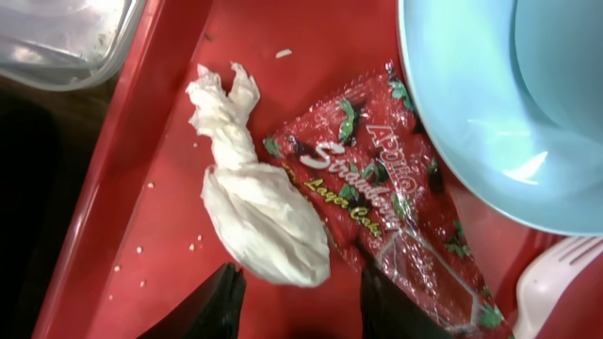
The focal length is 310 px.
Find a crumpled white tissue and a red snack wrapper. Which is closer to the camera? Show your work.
Crumpled white tissue: pixel (259, 217), depth ~ 10.5 cm
Red snack wrapper: pixel (378, 188), depth ~ 12.7 cm
Comparison: 10.5 < 12.7
Answer: crumpled white tissue
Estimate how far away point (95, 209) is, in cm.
10.8
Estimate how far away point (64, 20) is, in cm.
10.2
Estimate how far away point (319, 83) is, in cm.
12.0
